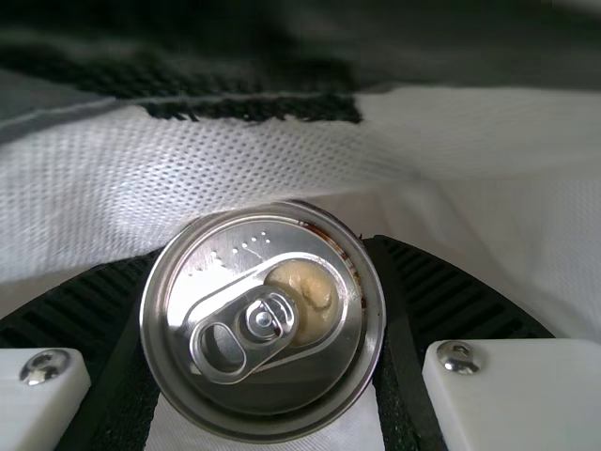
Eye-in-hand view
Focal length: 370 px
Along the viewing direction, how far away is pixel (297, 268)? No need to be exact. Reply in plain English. It's roughly 8 centimeters from the lens.
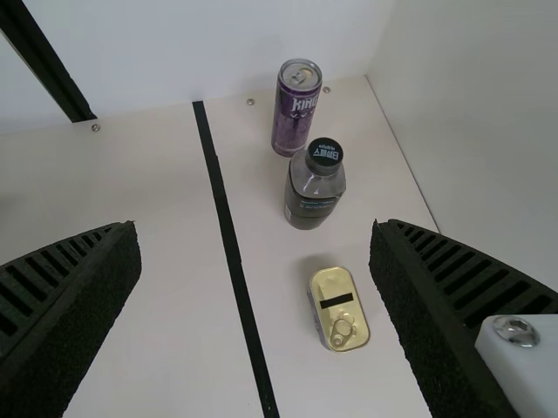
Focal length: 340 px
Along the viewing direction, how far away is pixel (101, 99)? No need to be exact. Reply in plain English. It's roughly 53 centimeters from the lens.
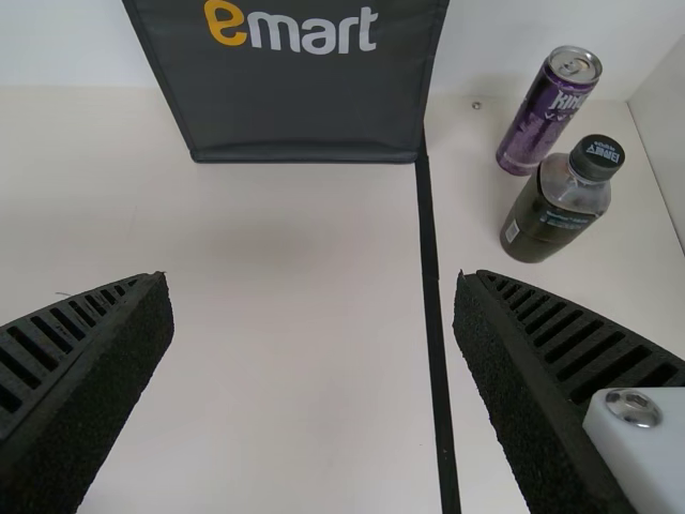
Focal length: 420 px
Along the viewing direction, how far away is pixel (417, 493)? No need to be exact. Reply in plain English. It's roughly 39 centimeters from the lens.
